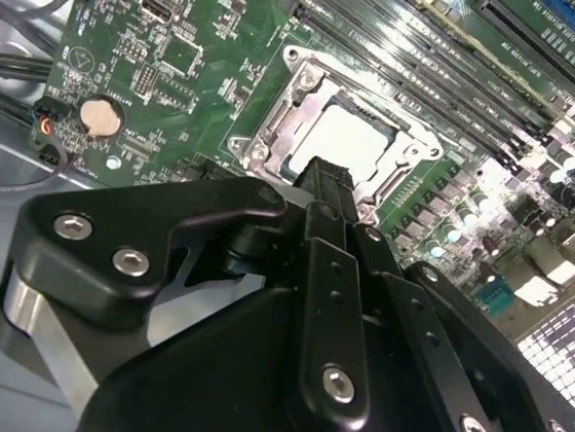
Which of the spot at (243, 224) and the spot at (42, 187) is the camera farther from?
the spot at (42, 187)
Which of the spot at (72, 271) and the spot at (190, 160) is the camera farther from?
the spot at (190, 160)
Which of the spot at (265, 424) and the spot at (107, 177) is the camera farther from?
the spot at (107, 177)
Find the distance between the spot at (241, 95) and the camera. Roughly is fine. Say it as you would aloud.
twenty-one centimetres
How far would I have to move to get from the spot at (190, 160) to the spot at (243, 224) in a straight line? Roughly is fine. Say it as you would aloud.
thirteen centimetres
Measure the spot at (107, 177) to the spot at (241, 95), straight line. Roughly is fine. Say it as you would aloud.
nine centimetres
